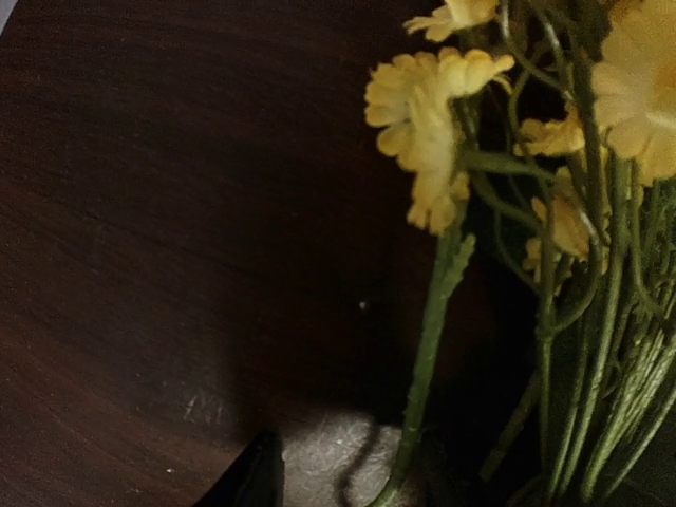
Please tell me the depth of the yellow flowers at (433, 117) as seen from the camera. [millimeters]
52

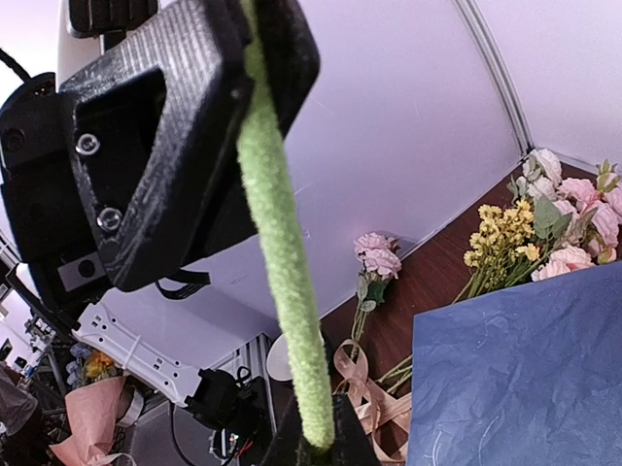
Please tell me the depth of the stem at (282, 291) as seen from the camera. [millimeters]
55

